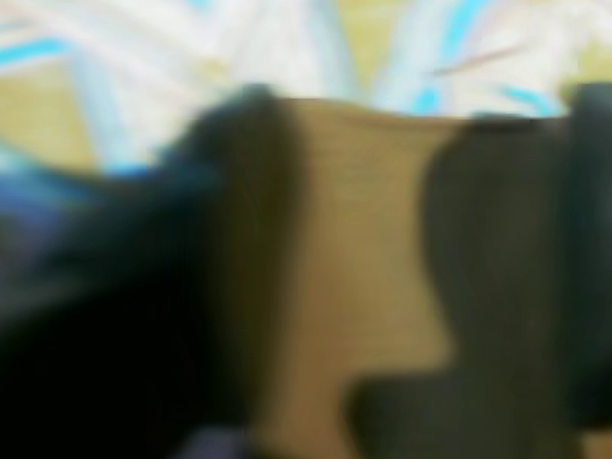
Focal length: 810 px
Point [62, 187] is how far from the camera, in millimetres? I'd say 115mm.
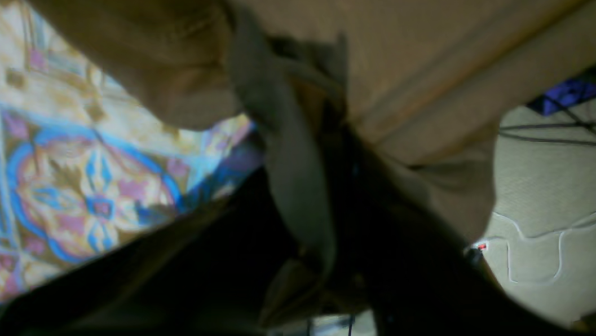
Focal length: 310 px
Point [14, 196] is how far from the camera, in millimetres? I'd say 174mm.
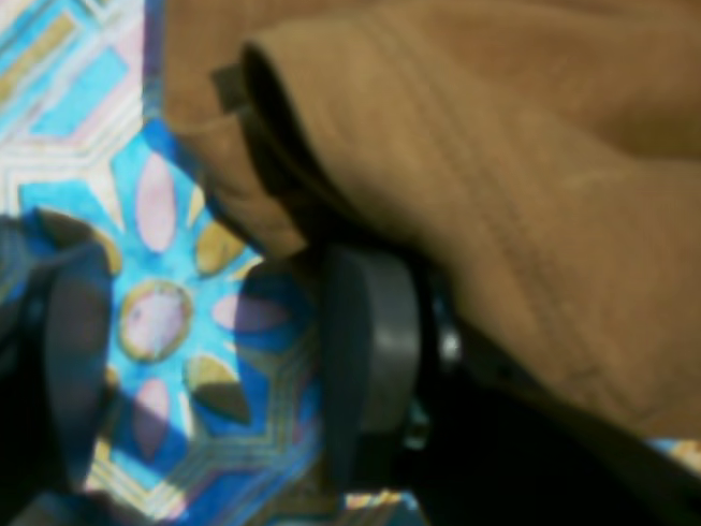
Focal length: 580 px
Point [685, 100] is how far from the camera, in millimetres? I'd say 156mm.
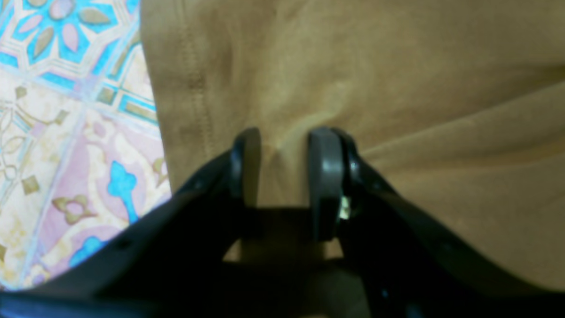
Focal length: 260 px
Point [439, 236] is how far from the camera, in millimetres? I'd say 60mm.
